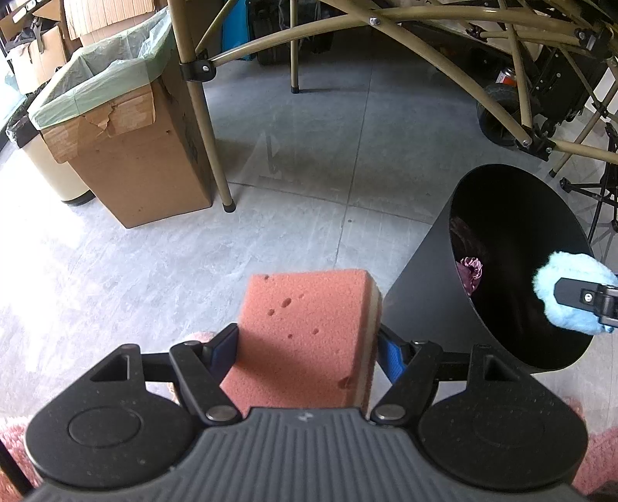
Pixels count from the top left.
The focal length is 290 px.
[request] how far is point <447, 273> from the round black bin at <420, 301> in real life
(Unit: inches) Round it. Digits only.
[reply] 3
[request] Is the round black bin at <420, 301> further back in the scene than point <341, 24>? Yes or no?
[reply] Yes
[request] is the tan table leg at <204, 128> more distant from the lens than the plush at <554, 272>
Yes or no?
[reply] Yes
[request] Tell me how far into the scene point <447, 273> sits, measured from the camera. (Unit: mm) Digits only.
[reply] 212
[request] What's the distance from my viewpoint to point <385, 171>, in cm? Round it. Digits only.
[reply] 59
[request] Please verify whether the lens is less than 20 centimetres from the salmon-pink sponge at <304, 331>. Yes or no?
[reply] Yes
